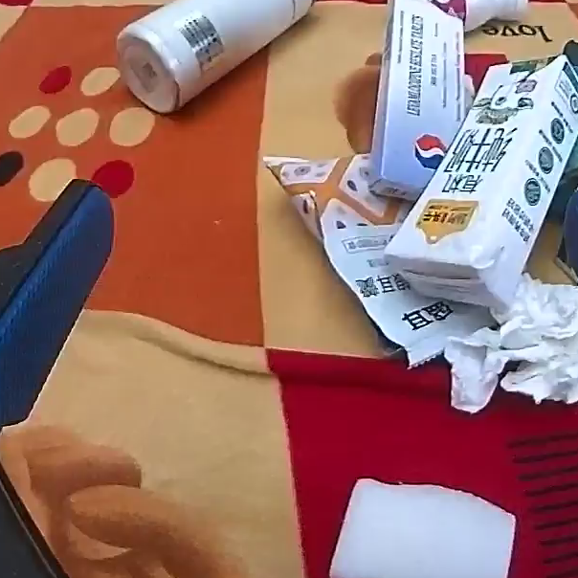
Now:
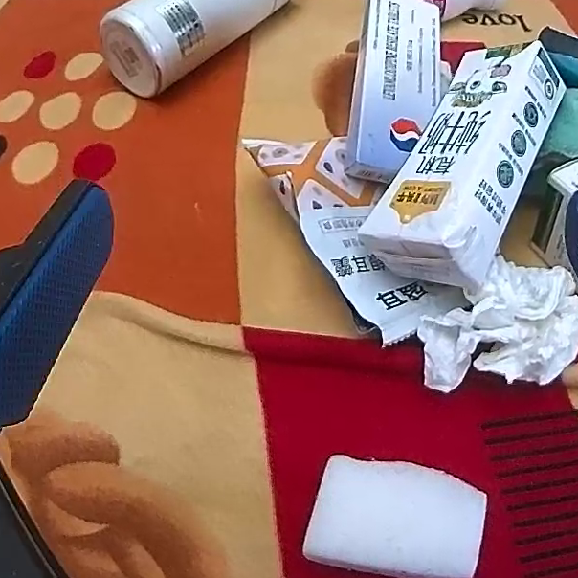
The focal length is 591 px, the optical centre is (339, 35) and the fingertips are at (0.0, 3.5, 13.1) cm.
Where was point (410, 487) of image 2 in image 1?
[437, 509]
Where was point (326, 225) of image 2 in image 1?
[351, 244]
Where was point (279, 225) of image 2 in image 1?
[302, 244]
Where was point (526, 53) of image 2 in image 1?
[552, 67]
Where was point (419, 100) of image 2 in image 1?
[444, 116]
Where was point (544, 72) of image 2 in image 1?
[569, 86]
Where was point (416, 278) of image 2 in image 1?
[442, 298]
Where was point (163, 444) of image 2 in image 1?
[186, 466]
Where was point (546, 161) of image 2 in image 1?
[573, 177]
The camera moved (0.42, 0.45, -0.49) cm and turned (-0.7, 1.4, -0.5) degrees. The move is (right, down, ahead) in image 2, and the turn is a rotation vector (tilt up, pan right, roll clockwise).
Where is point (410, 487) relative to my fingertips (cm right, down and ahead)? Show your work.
Match in image 1: (437, 509)
Lens distortion: too large to triangulate
Depth ≈ 15.6 cm
Right of the camera ≈ 2.4 cm
Down from the camera ≈ 15.3 cm
From the fingertips = (right, down, depth) - fingertips = (2.4, 15.3, 15.6) - (0.0, 3.5, 13.1) = (2.4, 11.8, 2.5) cm
Between the fingers? no
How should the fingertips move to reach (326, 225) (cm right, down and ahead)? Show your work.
Match in image 1: (351, 244)
Lens distortion: too large to triangulate
Depth ≈ 25.4 cm
Right of the camera ≈ -0.6 cm
Down from the camera ≈ 8.5 cm
From the fingertips = (right, down, depth) - fingertips = (-0.6, 8.5, 25.4) - (0.0, 3.5, 13.1) = (-0.6, 5.0, 12.3) cm
Between the fingers? no
